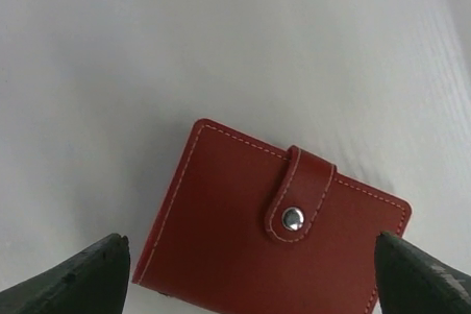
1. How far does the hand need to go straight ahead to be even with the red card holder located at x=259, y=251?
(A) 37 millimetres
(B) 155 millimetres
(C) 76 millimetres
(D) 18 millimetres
(D)
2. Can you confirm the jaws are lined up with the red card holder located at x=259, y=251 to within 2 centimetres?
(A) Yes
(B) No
(B)
